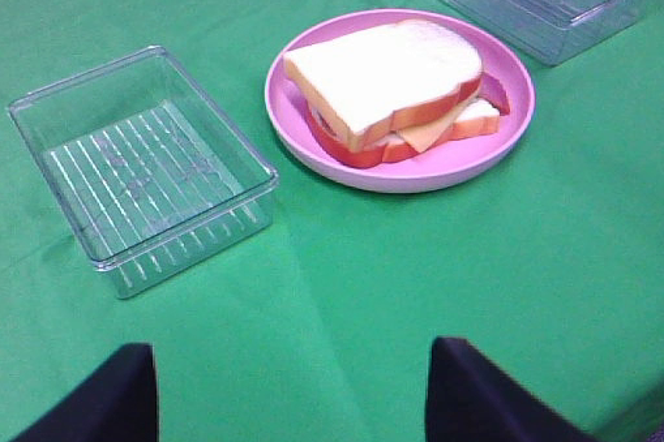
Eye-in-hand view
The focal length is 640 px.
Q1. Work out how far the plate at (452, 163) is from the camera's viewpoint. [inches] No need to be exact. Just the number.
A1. 19

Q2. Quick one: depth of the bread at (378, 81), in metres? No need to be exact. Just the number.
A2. 0.49

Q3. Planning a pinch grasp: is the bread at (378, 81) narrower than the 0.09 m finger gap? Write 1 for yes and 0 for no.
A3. 0

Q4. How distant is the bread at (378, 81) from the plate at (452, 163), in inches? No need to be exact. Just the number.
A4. 3

